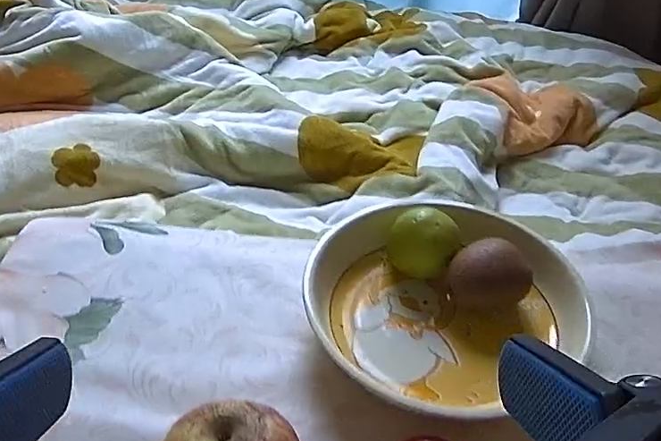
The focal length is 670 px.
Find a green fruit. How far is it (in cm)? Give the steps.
Location: (426, 240)
Endpoints: (401, 275), (443, 211)
Size in pixels = sqrt((443 - 401)^2 + (275 - 211)^2) = 77 px
Physical size: about 5.3 cm
Depth = focal length * physical size / size in pixels = 670 * 5.3 / 77 = 46.1 cm
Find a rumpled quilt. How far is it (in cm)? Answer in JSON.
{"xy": [107, 122], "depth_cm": 87.4}
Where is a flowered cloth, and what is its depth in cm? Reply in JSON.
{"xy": [196, 292], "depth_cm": 45.7}
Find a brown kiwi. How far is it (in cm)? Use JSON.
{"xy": [489, 274], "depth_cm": 42.0}
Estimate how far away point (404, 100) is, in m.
1.029
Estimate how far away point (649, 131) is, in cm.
99.5
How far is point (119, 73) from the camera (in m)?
0.985
